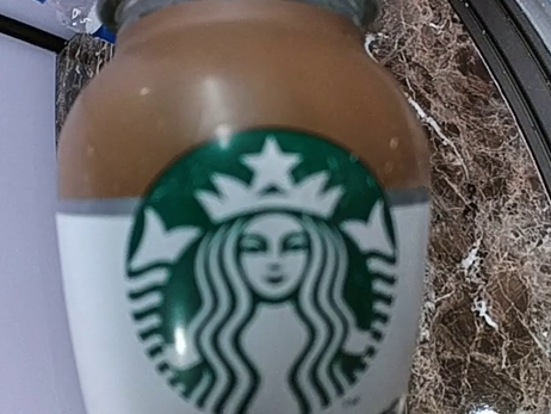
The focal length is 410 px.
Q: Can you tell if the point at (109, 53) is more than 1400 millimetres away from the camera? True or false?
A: false
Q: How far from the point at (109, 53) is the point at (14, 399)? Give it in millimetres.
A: 625 millimetres
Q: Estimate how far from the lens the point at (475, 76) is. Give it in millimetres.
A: 326 millimetres
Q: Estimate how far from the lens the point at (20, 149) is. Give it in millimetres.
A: 692 millimetres
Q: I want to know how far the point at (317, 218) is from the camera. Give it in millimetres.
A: 50 millimetres
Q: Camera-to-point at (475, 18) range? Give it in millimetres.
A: 329 millimetres
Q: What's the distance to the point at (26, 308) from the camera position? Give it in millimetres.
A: 597 millimetres
